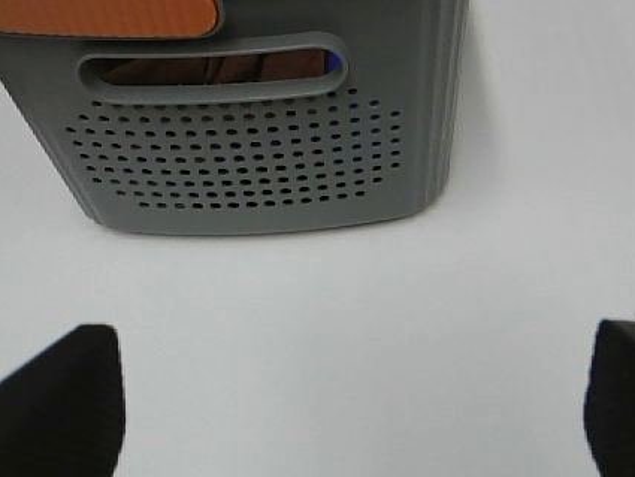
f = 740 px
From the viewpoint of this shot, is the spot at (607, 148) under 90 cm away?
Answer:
yes
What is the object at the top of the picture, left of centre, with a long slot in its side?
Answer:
A grey plastic basket.
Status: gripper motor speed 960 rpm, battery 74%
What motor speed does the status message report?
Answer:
The reported gripper motor speed is 960 rpm.
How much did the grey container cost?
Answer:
The photo can't show that.
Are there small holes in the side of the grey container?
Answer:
Yes, many small holes.
